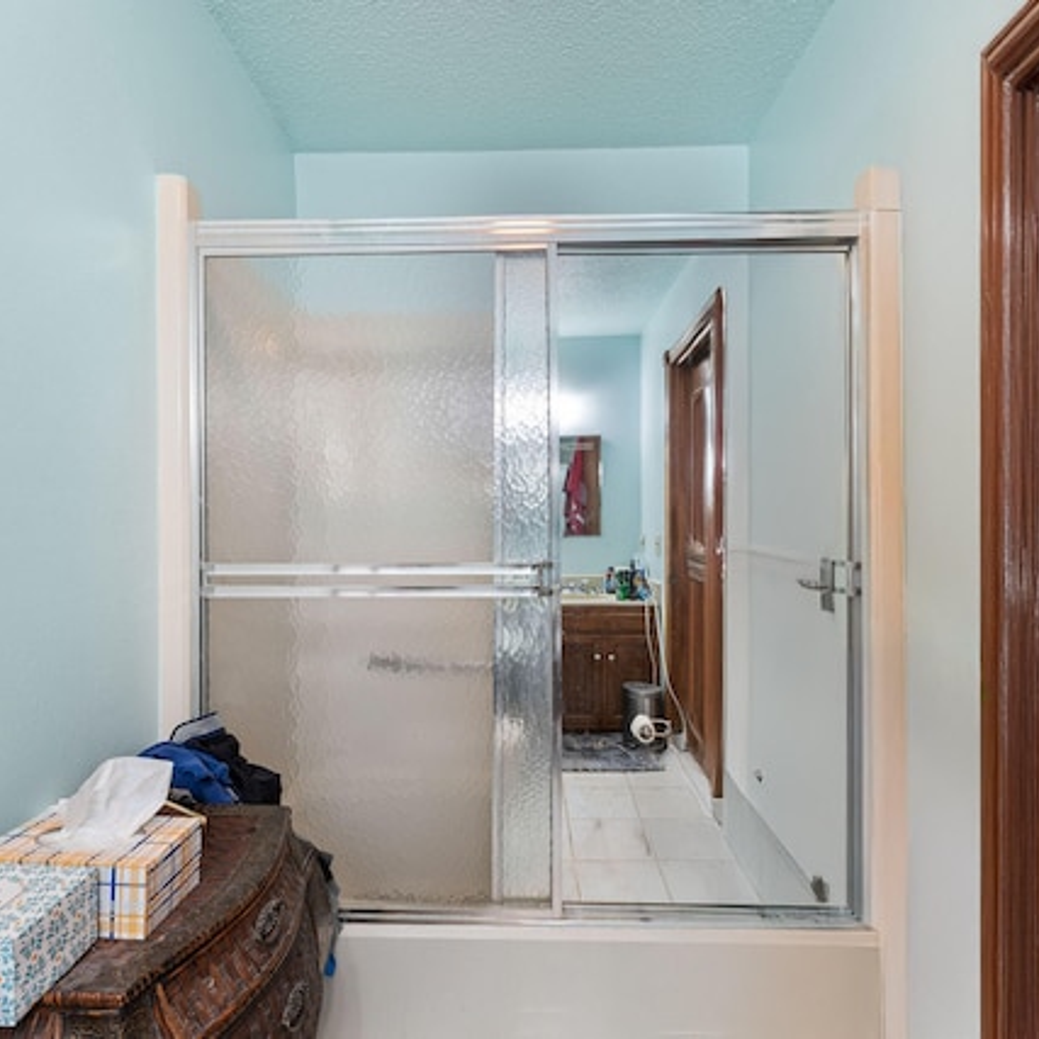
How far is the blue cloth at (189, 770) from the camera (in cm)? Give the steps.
Edge pixels: (144, 750), (239, 801)
True span ~ 21.4 cm
Span in pixels = sqrt((239 - 144)**2 + (801 - 750)**2) = 108 px
Focal length ~ 660 px
Depth = focal length * true span / span in pixels = 660 * 21.4 / 108 = 130.8 cm
